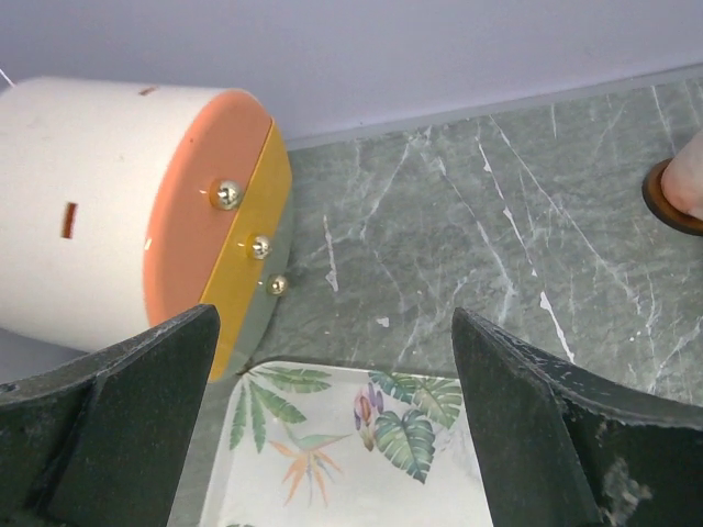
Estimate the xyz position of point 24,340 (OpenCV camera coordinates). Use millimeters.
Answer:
(-313, 72, 409)

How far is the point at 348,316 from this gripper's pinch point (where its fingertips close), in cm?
32.9

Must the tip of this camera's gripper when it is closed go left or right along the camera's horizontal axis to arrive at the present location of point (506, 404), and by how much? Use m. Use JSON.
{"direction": "right", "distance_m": 0.034}

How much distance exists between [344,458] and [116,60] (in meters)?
0.482

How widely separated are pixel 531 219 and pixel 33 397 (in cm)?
53.1

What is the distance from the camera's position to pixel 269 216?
394 mm

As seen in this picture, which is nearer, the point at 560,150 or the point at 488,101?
the point at 560,150

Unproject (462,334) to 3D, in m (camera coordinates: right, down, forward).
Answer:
(0.035, 0.021, 0.133)

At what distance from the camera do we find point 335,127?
1.979 ft

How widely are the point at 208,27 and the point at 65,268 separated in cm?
32.0

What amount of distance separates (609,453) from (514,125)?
607 mm

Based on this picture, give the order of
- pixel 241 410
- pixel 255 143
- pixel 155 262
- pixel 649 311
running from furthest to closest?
pixel 649 311, pixel 241 410, pixel 255 143, pixel 155 262

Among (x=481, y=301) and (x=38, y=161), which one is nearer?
(x=38, y=161)

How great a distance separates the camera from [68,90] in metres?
0.309

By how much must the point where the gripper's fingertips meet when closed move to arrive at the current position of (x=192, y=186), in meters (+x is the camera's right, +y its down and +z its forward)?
(-0.102, -0.070, 0.125)

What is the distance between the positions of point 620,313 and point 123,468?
50.0cm

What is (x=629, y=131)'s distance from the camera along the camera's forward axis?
57.4 centimetres

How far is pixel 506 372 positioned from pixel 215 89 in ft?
0.967

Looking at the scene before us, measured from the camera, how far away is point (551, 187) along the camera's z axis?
53.9cm

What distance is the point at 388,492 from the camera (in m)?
0.389

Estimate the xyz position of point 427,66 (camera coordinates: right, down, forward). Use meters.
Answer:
(0.100, -0.257, 0.550)

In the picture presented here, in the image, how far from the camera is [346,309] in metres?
0.480

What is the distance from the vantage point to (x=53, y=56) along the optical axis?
1.481 ft

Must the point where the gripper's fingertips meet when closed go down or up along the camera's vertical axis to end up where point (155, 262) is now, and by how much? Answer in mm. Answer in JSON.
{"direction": "up", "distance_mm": 21}

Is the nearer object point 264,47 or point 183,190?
point 183,190

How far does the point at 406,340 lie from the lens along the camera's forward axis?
46.0 centimetres

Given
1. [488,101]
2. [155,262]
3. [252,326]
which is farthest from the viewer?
[488,101]
